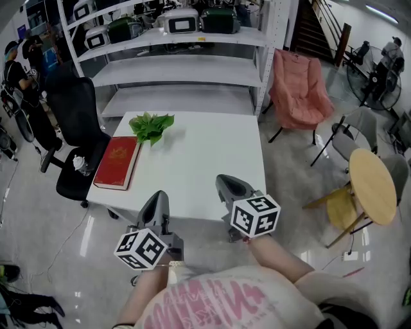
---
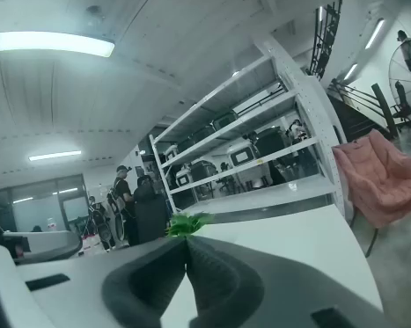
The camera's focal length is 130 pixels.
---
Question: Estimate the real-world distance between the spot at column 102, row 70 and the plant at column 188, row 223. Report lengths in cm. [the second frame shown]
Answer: 213 centimeters

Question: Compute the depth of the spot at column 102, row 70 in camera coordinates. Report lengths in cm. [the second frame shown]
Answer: 126 centimeters

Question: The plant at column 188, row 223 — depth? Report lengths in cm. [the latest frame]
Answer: 44 centimeters

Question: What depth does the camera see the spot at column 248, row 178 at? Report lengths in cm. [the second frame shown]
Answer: 291 centimeters

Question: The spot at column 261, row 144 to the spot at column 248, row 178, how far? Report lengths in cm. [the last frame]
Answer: 179 centimeters

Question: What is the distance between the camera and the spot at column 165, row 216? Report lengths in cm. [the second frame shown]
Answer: 94 centimeters

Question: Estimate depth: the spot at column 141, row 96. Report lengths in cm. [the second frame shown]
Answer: 212 centimeters

